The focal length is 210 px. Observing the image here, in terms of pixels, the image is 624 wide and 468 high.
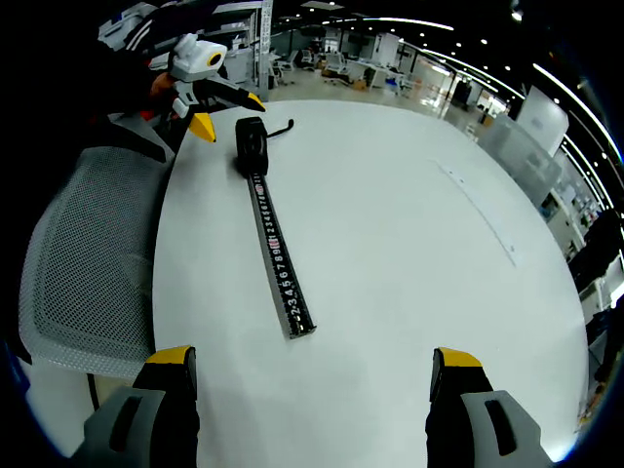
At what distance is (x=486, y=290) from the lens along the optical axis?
0.234 metres

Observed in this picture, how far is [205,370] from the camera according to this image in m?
0.154

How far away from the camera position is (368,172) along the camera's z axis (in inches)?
13.26

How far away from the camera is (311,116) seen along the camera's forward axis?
45.5 centimetres

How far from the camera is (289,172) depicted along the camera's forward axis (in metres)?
0.314

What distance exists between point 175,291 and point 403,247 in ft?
0.935

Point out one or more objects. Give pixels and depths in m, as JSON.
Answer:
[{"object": "blade", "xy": [282, 268], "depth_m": 0.210}]

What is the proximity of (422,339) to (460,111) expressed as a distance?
6.122 m

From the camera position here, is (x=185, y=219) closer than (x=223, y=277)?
No

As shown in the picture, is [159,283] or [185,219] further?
[185,219]

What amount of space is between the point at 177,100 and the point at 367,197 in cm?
31.4

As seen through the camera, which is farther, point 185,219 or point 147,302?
point 185,219

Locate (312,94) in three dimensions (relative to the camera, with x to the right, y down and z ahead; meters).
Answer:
(-0.027, -2.507, 2.679)

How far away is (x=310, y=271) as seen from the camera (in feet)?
0.737

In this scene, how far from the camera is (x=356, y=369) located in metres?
0.173

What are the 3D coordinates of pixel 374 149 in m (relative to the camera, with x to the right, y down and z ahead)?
(0.128, -0.208, 0.388)

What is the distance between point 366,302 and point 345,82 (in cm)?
475.5

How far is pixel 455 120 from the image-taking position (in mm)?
3179
